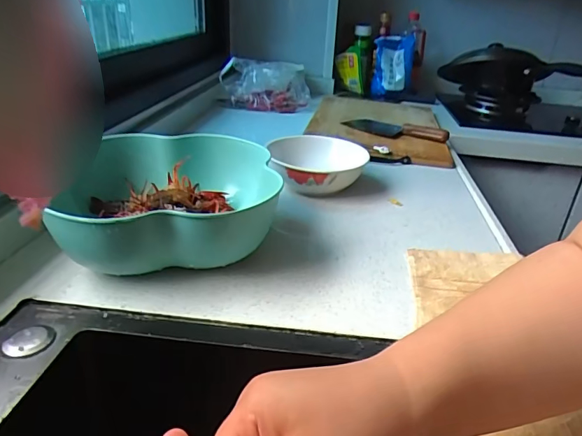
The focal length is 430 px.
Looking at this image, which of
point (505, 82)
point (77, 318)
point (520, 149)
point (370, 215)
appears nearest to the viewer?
point (77, 318)

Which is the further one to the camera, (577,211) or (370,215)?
(577,211)

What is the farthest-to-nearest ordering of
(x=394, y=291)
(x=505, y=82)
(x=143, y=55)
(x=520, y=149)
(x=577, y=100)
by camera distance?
(x=577, y=100)
(x=505, y=82)
(x=520, y=149)
(x=143, y=55)
(x=394, y=291)

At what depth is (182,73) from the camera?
1.013 meters

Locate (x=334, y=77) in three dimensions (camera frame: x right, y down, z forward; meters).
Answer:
(0.137, -0.439, 1.343)

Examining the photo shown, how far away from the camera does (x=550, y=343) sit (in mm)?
233

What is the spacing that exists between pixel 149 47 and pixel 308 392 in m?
0.837

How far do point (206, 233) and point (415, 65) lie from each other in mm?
1165

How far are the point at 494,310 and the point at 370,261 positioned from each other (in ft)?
0.874

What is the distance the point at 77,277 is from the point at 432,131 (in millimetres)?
717

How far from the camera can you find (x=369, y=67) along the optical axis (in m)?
1.381

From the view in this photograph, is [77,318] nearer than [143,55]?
Yes

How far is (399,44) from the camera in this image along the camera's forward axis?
130.4 cm

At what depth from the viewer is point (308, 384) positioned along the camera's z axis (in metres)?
0.207

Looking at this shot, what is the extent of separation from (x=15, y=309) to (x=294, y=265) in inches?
10.54

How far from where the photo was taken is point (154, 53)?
891 mm

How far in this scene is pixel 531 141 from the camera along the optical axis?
1.025 meters

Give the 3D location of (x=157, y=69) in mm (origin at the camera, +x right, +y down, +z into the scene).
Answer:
(-281, -314, 942)

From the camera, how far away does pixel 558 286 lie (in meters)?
0.247

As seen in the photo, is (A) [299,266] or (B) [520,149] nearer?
(A) [299,266]

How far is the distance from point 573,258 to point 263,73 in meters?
0.964

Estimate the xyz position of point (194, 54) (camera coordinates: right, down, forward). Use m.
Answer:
(-0.214, -0.365, 0.989)

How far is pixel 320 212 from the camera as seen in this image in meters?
0.615
